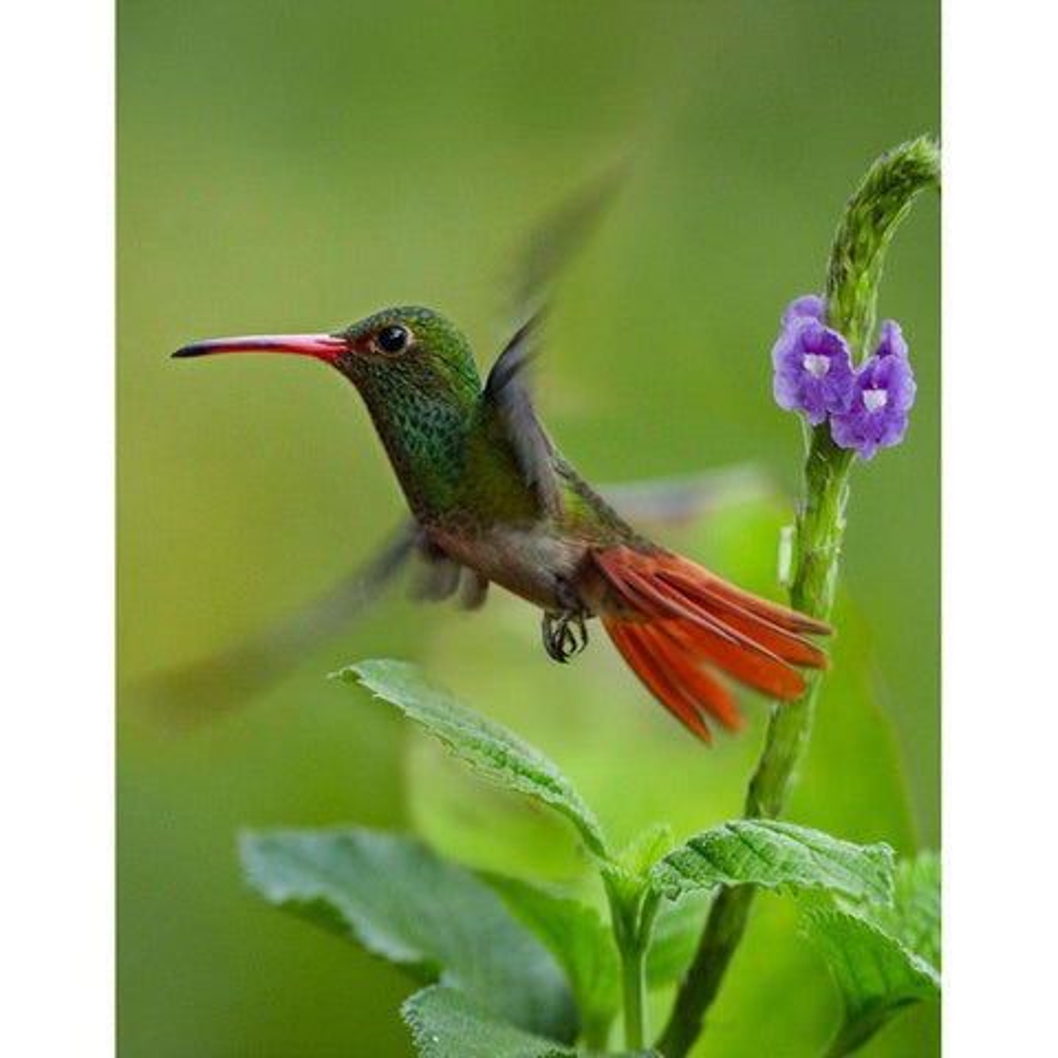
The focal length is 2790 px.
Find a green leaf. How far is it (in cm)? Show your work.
Position in the image: (413, 918)
Opposite edges: (245, 834), (571, 1001)
Size in the image = √((571 - 245)² + (1001 - 834)²) = 366 px
True size ≈ 5.2 cm
Distance = focal length × true size / size in the image = 2790 × 5.2 / 366 = 39.6 cm
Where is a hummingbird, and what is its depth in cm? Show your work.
Position in the image: (545, 519)
Opposite edges: (223, 338), (792, 699)
Size in the image = √((792 - 223)² + (699 - 338)²) = 674 px
True size ≈ 9.2 cm
Distance = focal length × true size / size in the image = 2790 × 9.2 / 674 = 38.1 cm
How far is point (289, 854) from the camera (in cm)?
40.1
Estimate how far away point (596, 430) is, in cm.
39.2
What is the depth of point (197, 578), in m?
0.414
